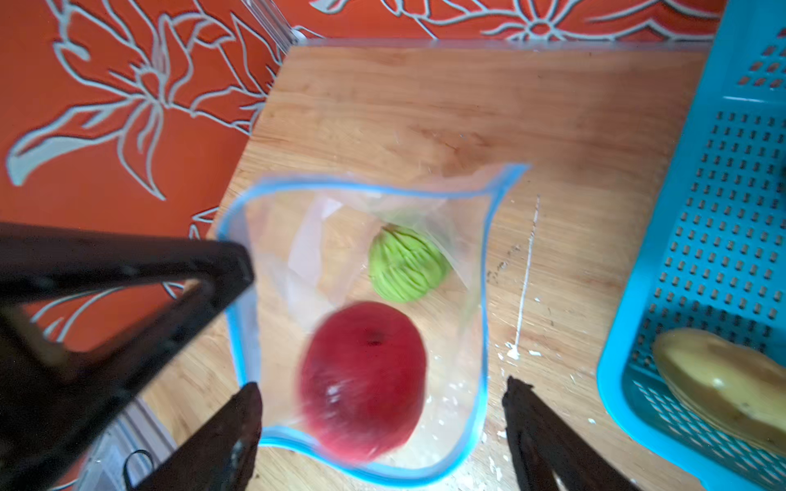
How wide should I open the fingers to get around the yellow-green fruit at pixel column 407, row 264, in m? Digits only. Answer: 0.083
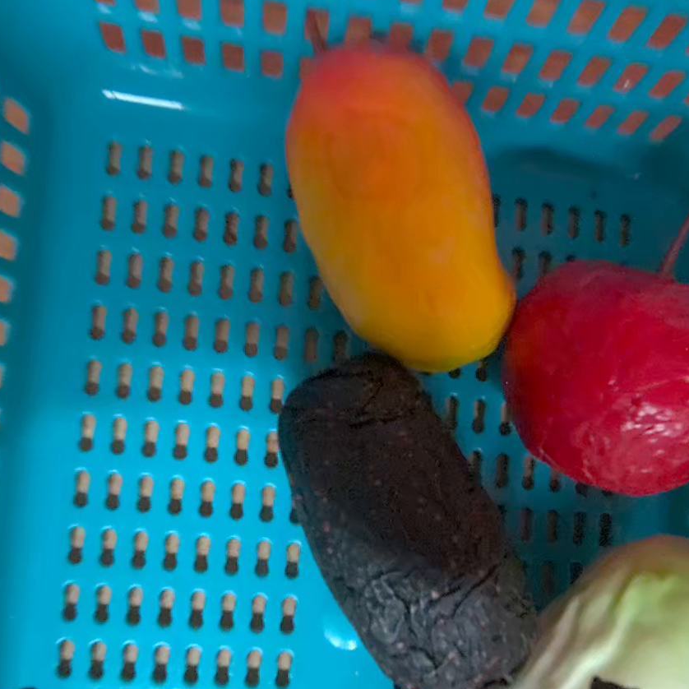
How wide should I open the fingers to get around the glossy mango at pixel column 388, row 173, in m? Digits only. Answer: 0.046
